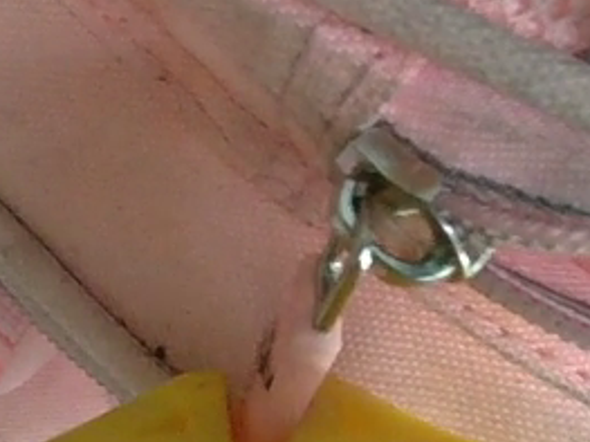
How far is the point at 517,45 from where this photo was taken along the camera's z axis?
0.229 ft

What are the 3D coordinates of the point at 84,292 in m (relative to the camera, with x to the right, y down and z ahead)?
(-0.025, 0.008, 0.104)

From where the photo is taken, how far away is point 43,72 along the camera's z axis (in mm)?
99

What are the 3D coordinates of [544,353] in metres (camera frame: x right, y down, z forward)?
(0.025, 0.013, 0.094)

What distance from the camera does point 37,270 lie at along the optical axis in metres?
0.103

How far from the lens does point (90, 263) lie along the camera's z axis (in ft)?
0.342

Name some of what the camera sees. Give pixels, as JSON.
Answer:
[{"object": "large soft pink cloth backpack", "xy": [162, 102]}]

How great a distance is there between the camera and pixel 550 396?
0.095 metres

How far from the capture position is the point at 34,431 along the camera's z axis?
0.143 m

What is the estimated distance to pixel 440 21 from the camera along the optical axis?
0.070 metres

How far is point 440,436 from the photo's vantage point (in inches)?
3.22

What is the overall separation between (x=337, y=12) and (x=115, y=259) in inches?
1.74
